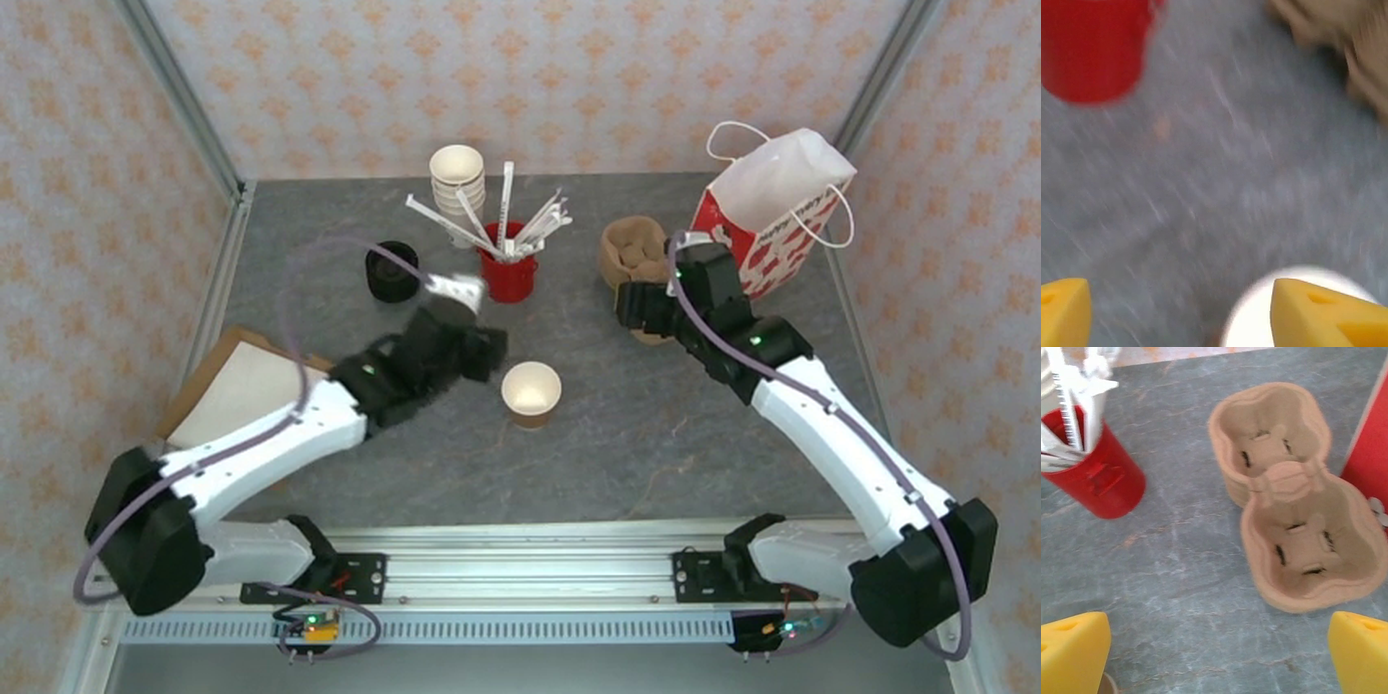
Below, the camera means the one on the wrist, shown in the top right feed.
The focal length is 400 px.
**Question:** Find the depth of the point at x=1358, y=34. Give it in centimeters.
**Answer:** 31.8 cm

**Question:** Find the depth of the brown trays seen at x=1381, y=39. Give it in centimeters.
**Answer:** 29.5 cm

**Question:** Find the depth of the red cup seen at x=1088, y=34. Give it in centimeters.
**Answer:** 23.3 cm

